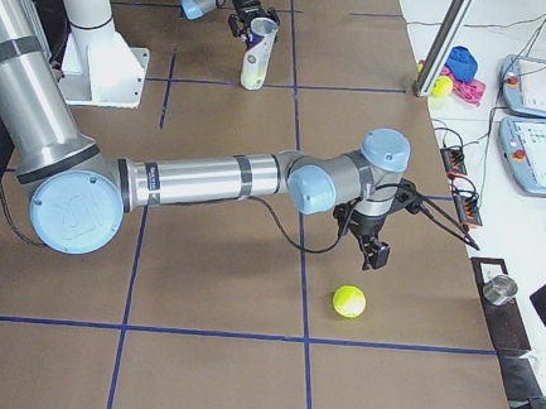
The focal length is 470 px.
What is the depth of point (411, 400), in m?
0.937
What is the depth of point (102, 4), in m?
1.231
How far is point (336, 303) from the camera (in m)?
1.031
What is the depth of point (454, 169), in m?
1.373
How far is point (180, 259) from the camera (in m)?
1.120
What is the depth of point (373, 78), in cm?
149.7
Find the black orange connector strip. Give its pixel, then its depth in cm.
(467, 205), 128.7 cm
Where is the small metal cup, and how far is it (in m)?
(499, 289), 1.087 m
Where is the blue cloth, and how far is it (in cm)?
(462, 63), 167.1 cm
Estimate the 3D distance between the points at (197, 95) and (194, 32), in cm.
31.6
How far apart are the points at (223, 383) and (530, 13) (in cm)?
192.2
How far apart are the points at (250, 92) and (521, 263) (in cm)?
88.4
